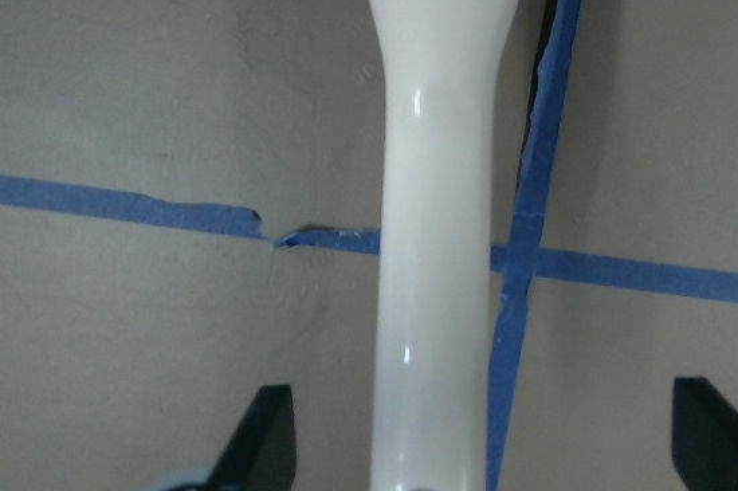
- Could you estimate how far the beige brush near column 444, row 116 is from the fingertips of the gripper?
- 3.1in
